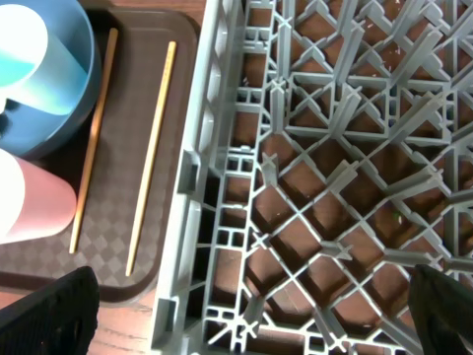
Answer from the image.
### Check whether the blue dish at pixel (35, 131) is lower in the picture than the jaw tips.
No.

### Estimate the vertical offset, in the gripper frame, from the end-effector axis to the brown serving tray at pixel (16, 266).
Move 0.137 m down.

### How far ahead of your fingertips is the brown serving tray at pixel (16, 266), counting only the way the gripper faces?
About 0.170 m along the axis.

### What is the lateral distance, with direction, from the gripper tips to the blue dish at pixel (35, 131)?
It's 0.223 m to the left.

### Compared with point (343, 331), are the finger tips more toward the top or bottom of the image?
The finger tips are nearer the top of the image than point (343, 331).

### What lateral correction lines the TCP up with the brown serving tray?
My estimate is 0.225 m to the left.

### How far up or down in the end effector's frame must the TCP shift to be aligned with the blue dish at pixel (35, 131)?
Shift 0.025 m down.

